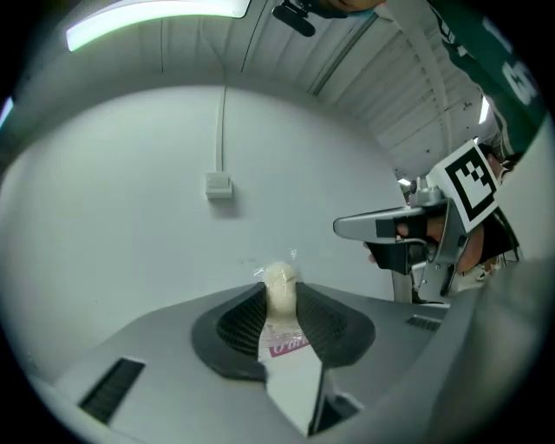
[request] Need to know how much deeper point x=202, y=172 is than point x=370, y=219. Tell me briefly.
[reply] 29.9 cm.
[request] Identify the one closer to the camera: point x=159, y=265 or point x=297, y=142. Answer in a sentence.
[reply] Point x=159, y=265 is closer to the camera.
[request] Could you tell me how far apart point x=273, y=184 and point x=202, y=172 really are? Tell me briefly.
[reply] About 27.8 cm apart.
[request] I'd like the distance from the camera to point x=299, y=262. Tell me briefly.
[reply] Roughly 47.3 cm from the viewpoint.
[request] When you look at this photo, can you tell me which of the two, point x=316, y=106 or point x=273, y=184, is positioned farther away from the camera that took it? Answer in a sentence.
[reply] Point x=316, y=106 sits farther back.
